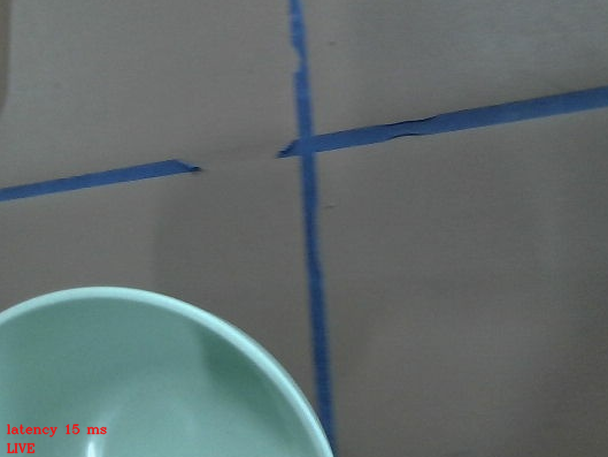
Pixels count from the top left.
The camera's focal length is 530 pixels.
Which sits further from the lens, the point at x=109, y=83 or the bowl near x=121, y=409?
That's the point at x=109, y=83.
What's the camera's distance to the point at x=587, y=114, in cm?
Maybe 26.2 centimeters.
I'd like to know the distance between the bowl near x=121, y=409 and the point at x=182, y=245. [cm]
They're about 15.5 centimeters apart.
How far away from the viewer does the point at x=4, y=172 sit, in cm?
Looks like 40.8 centimeters.
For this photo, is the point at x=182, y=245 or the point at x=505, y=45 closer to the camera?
The closer one is the point at x=505, y=45.
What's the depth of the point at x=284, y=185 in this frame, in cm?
The camera is 31.9 centimeters from the point at x=284, y=185.
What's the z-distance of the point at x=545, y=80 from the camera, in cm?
Its depth is about 27.0 centimeters.
